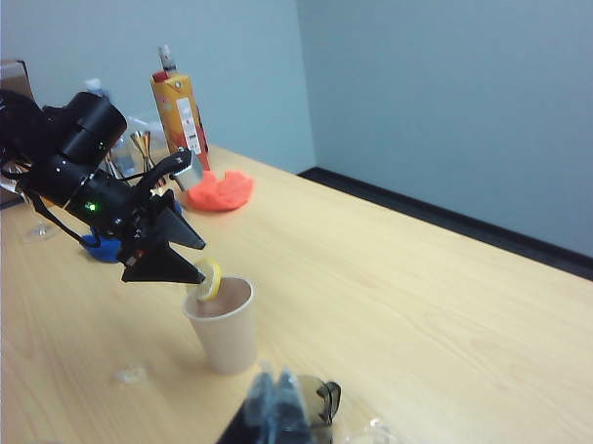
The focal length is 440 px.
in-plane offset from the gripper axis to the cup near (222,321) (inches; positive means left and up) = (+3.8, -10.1)
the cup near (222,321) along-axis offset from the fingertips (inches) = 10.4
